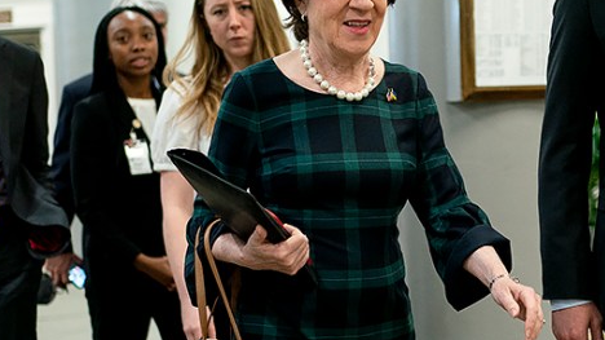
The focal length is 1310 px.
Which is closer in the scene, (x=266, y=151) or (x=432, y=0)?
(x=266, y=151)

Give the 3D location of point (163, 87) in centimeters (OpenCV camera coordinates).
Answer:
(-53, -32, 506)

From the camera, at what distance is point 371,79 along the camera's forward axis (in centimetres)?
283

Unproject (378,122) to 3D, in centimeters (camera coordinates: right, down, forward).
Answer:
(16, -10, 278)

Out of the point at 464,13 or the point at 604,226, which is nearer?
the point at 604,226

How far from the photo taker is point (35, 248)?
4200mm

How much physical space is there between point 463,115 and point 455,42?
0.25m

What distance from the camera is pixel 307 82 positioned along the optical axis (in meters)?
2.78

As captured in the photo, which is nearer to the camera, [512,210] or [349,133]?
[349,133]

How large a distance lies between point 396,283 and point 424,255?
176 centimetres

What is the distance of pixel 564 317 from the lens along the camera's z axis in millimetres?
2790

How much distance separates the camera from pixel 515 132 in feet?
14.7

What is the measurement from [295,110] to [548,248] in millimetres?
616

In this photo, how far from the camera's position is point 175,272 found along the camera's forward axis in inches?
156

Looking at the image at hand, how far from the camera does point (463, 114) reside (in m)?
4.46

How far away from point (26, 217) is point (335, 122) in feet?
5.52

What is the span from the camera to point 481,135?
446 centimetres

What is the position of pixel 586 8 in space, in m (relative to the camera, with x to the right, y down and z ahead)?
(0.61, -0.34, 2.78)

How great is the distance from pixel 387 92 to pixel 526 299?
0.60 metres

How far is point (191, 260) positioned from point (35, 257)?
162 centimetres

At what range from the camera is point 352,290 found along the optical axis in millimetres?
2689
